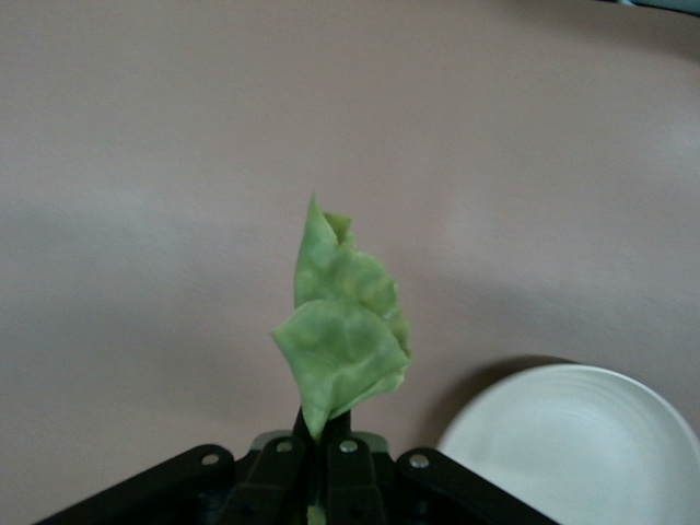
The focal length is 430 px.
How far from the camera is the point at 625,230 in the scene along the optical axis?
1.050 feet

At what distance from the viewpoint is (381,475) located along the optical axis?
4.36 inches

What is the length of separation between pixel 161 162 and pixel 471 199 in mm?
237

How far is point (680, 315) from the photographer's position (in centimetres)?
32.1

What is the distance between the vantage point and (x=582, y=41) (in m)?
0.318

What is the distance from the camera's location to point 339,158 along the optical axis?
12.59 inches

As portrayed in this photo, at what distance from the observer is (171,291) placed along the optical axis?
32.1cm

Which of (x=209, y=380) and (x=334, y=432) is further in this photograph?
(x=209, y=380)

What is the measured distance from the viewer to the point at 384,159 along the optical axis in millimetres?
320

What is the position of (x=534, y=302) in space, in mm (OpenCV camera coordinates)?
(137, 27, 321)

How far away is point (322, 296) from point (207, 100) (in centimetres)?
24.7

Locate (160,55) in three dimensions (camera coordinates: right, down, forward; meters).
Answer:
(-0.147, -0.161, 0.319)

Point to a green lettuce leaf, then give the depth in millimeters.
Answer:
[341, 329], 134 millimeters

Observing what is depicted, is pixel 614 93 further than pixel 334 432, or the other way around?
pixel 614 93

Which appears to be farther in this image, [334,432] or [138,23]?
[138,23]

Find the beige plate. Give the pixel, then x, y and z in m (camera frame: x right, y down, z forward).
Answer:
(580, 448), at (0.172, 0.138, 0.319)

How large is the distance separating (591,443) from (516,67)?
0.291 meters

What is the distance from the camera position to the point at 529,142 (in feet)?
1.047

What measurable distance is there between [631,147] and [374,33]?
0.213 meters
